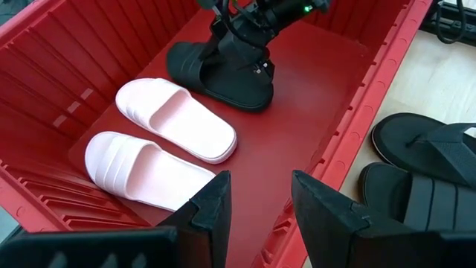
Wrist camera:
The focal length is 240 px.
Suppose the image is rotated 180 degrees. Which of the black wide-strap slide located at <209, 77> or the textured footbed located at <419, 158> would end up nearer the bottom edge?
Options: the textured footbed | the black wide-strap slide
the black wide-strap slide
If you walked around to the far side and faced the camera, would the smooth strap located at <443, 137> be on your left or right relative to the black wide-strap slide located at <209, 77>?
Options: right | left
left
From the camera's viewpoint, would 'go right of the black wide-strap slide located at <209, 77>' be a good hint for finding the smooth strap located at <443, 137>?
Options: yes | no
yes
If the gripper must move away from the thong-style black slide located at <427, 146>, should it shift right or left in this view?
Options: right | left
left
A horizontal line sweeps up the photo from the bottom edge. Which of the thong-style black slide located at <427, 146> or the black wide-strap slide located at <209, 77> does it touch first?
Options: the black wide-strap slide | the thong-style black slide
the thong-style black slide
